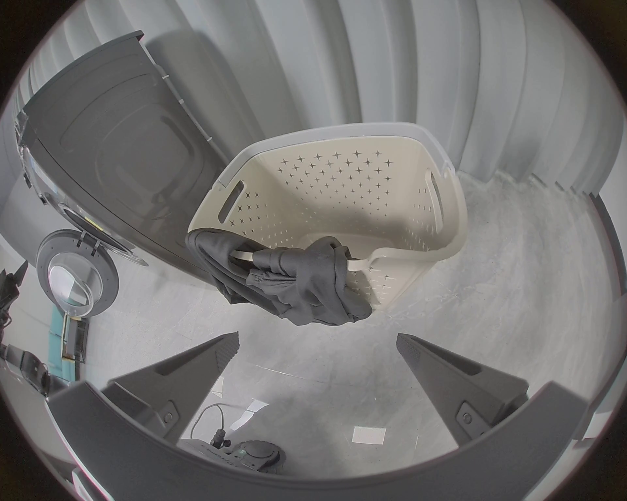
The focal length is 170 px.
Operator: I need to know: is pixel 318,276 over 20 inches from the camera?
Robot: No
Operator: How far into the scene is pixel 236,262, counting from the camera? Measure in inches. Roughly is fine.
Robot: 9 inches
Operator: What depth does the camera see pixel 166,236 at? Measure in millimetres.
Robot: 340 millimetres
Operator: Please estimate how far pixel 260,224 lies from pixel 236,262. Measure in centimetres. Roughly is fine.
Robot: 21 centimetres
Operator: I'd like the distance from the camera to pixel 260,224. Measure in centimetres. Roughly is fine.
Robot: 41 centimetres
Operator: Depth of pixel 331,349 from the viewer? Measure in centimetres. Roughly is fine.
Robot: 41 centimetres
